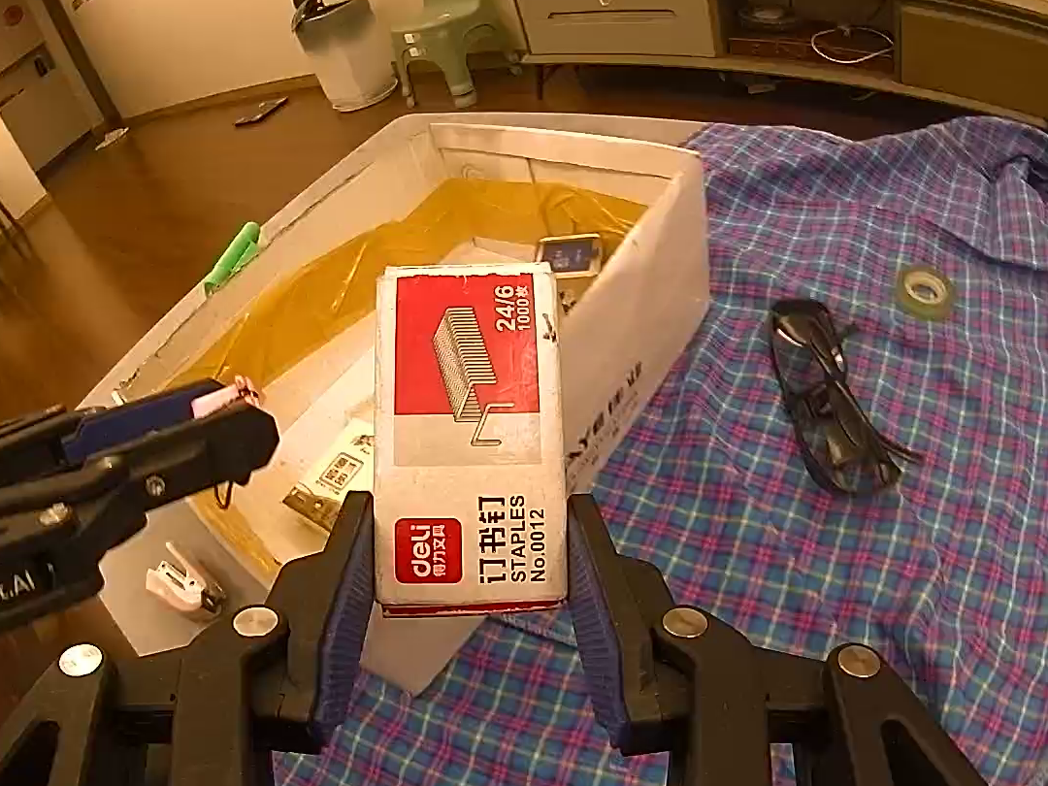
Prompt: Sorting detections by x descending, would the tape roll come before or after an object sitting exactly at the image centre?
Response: before

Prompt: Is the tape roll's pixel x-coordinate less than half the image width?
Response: no

